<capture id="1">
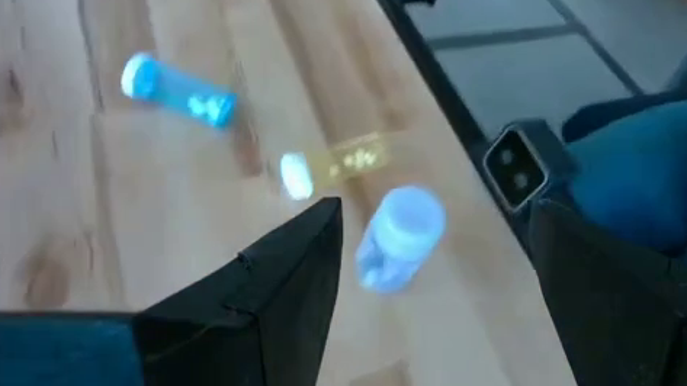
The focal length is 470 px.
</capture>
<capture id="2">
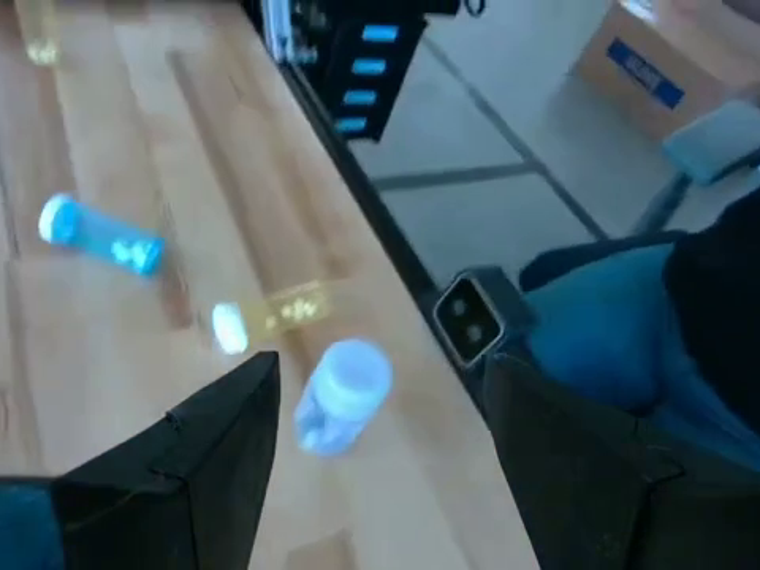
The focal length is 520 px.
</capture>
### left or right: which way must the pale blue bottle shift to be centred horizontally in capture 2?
right

